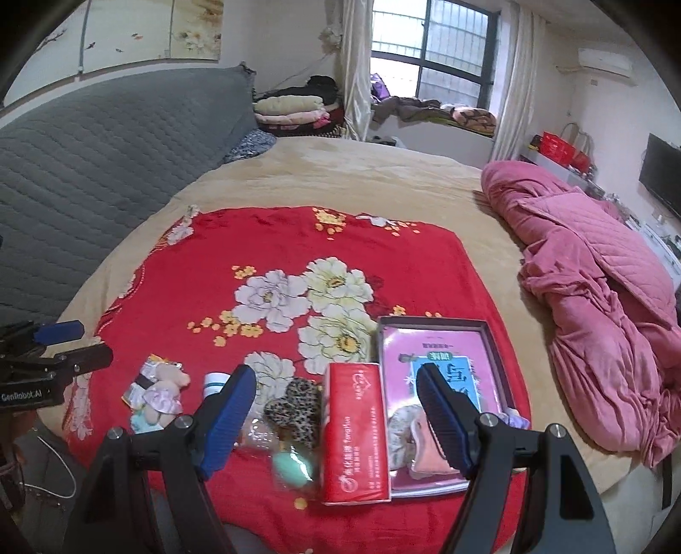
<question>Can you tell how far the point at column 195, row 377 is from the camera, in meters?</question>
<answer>about 0.374 m</answer>
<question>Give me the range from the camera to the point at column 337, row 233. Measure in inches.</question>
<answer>about 26.6 in</answer>
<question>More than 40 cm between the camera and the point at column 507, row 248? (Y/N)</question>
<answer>Y</answer>
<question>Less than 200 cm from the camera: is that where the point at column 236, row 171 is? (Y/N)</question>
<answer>Y</answer>
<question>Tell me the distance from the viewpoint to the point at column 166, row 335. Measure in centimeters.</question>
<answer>about 42.3 cm</answer>
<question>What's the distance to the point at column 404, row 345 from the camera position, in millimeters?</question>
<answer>about 449 mm</answer>
